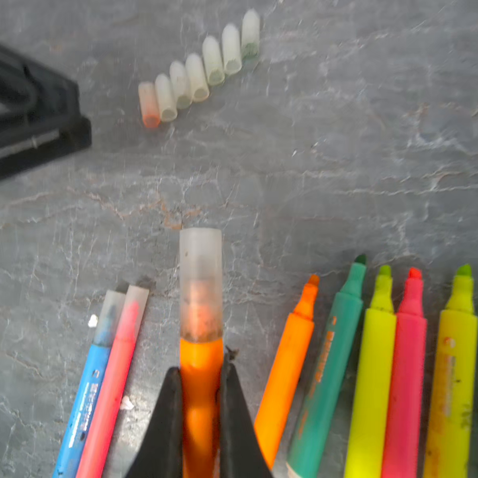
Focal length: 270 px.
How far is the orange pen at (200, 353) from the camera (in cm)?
8.8
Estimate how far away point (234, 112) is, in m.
0.23
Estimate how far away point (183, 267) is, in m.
0.09
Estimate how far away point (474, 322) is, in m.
0.14
